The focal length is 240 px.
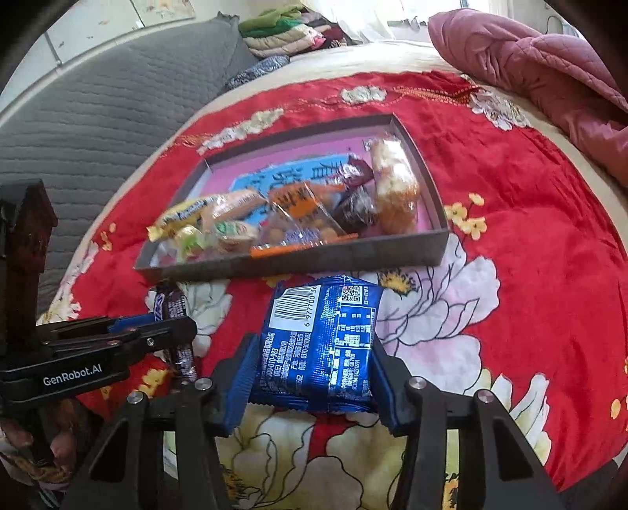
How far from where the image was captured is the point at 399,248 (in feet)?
0.499

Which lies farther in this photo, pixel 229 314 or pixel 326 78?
pixel 326 78

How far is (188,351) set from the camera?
0.483 ft

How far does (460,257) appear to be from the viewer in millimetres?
153

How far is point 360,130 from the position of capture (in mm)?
282

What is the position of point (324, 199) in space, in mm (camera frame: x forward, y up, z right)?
(181, 58, 10)

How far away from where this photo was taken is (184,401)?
0.209ft

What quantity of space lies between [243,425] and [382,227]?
166 mm

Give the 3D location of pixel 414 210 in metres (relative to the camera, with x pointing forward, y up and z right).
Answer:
(0.149, 0.044, 0.070)

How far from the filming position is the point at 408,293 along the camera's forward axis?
155 mm

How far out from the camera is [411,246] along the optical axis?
149mm

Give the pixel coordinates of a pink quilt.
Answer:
(542,75)

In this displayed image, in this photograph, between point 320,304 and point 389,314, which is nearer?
point 320,304

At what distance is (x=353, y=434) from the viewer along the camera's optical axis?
10.9 centimetres

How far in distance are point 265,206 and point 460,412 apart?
0.243 meters

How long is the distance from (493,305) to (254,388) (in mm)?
151

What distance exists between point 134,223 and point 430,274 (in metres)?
0.445

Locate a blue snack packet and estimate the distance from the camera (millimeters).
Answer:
[320, 345], 103 millimeters

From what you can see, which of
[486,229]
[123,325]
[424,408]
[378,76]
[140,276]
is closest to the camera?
[424,408]
